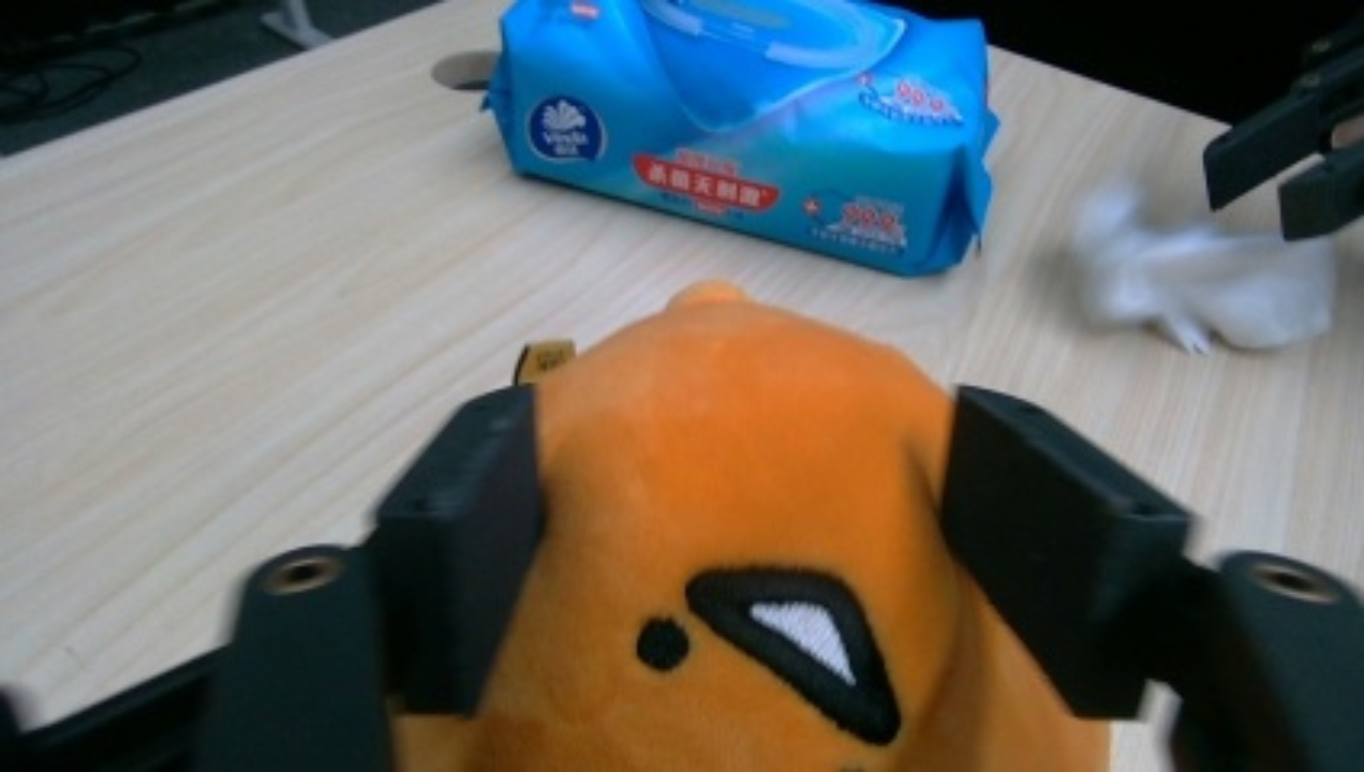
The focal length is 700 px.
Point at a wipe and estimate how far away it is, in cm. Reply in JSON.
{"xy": [783, 120], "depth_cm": 25.9}
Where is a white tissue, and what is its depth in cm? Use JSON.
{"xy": [1204, 281], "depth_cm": 26.0}
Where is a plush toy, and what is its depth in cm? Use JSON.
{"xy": [760, 628], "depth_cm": 9.4}
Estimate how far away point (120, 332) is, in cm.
24.4
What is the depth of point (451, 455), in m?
0.078
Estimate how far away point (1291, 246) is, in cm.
25.1
